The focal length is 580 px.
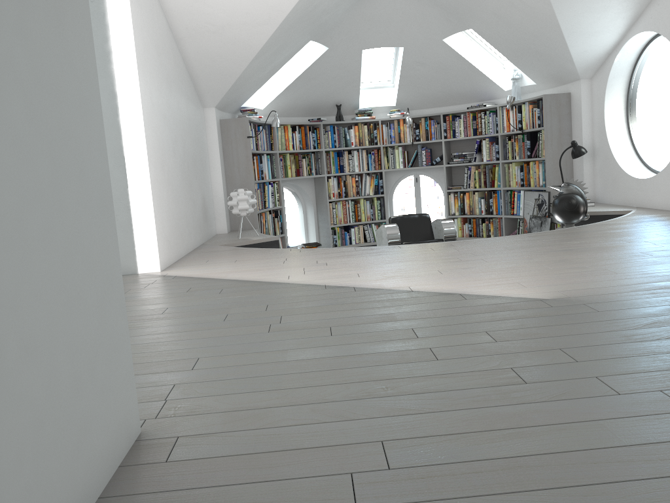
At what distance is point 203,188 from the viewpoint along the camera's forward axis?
6.31 metres

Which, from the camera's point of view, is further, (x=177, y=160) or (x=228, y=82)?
(x=228, y=82)

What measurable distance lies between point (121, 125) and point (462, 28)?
470 centimetres

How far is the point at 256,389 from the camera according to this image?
177 cm

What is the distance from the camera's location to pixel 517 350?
1.94 m

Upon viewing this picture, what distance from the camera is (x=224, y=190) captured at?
691 cm

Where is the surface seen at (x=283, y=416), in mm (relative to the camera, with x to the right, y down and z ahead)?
(-138, 490, 1557)

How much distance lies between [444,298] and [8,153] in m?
2.12

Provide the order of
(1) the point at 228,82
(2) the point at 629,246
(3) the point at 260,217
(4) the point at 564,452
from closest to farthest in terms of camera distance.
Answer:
(4) the point at 564,452
(2) the point at 629,246
(1) the point at 228,82
(3) the point at 260,217

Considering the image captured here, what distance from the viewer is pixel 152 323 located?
2727 mm

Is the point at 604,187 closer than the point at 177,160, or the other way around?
the point at 177,160

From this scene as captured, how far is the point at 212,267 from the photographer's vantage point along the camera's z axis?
4.30 metres

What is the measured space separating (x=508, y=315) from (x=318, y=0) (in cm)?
427

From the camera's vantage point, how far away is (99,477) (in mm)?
1237

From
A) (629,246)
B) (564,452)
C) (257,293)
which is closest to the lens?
(564,452)

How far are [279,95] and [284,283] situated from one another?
5.05 m

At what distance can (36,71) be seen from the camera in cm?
111

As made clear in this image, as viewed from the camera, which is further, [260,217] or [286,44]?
[260,217]

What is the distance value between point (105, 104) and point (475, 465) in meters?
3.79

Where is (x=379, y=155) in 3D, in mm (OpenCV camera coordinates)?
(684, -1215, 8978)

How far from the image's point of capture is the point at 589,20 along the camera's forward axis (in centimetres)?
581

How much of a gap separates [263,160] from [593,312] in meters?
5.92

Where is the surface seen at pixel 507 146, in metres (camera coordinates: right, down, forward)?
(2.41, -1.22, 8.09)
